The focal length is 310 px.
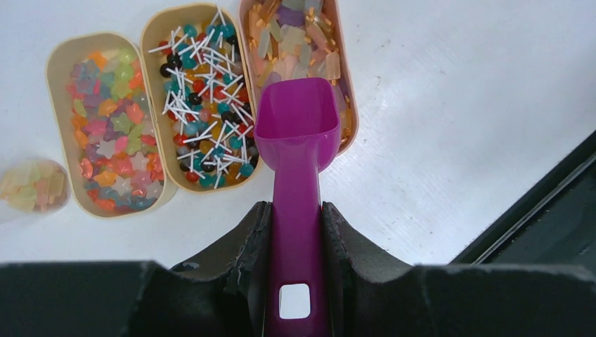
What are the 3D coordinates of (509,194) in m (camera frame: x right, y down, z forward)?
(0.243, 0.027, 0.353)

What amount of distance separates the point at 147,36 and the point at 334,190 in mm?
257

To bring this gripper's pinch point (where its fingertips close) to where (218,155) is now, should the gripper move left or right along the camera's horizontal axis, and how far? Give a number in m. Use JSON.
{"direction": "left", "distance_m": 0.087}

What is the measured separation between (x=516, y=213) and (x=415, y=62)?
0.706 ft

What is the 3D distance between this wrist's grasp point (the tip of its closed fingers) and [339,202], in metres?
0.21

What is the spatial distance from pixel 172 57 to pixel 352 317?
13.13 inches

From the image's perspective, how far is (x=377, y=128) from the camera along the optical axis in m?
0.35

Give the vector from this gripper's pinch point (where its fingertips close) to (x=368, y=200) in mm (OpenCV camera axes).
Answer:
(79, 15, 206)

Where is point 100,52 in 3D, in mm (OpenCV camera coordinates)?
(-224, -133, 334)

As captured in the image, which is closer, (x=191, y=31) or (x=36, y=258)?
(x=191, y=31)

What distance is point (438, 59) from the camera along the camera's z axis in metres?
0.35

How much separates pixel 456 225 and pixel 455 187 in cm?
4.6

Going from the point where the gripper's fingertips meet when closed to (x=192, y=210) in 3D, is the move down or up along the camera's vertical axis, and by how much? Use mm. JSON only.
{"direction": "down", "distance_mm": 28}

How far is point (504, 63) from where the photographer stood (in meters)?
0.34

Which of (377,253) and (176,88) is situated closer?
(377,253)

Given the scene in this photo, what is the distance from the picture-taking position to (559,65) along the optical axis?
1.130 feet

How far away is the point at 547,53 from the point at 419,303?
0.44m

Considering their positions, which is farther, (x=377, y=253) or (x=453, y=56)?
(x=453, y=56)

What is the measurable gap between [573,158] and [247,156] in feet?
1.23

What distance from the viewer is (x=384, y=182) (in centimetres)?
35.4

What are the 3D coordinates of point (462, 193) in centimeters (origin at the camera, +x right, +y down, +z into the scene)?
(18.8, 2.5, 35.3)

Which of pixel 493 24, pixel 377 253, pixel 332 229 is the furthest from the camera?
pixel 493 24

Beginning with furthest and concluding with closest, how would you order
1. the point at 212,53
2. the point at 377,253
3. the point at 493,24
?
the point at 493,24 > the point at 212,53 > the point at 377,253

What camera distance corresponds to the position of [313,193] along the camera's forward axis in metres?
0.14

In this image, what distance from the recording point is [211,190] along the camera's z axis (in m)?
0.31

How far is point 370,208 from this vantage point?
355 millimetres

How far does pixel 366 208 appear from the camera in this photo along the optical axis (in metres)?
0.35
